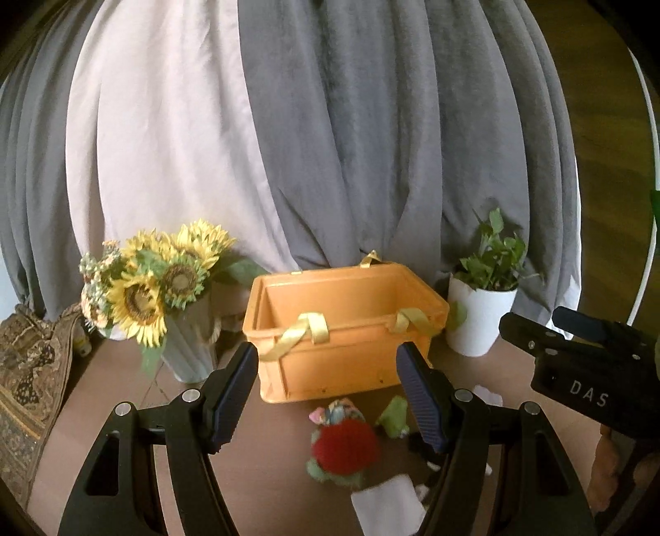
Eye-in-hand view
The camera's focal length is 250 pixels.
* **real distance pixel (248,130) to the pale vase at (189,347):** 410 mm.
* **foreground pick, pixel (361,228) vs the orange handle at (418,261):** Orange handle not found.
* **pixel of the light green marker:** No light green marker in view.
